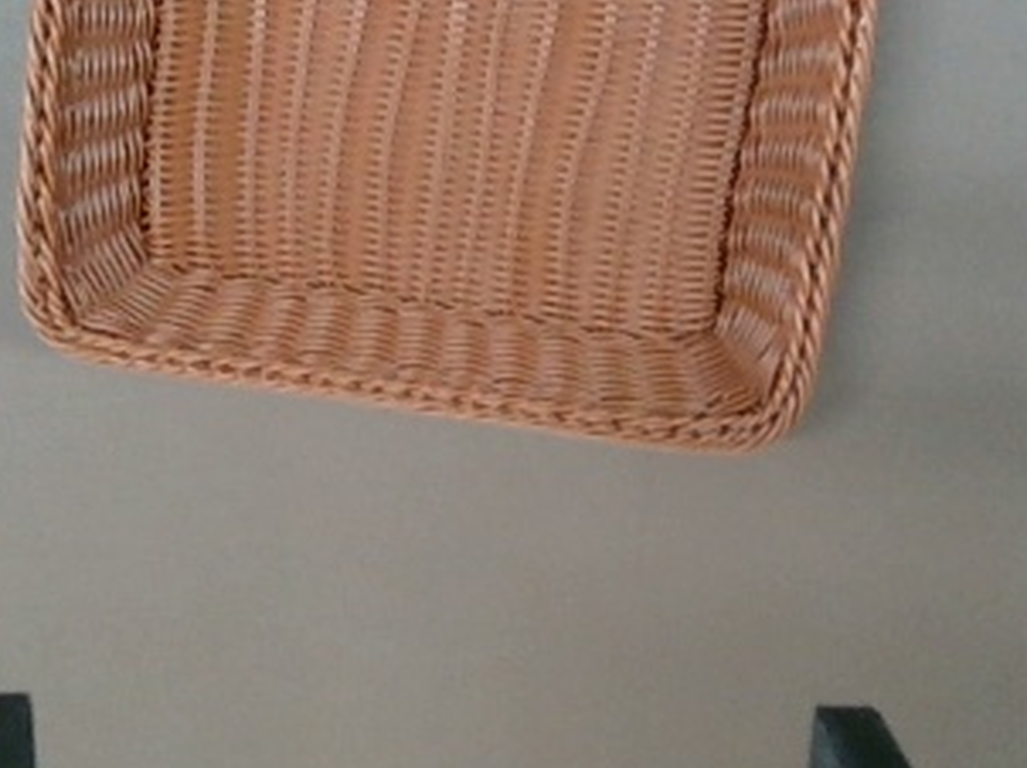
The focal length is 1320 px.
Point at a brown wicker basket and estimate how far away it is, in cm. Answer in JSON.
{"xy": [440, 113], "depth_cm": 60.5}
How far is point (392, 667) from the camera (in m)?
0.658
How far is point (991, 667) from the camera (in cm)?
64.9
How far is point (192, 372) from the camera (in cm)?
57.5
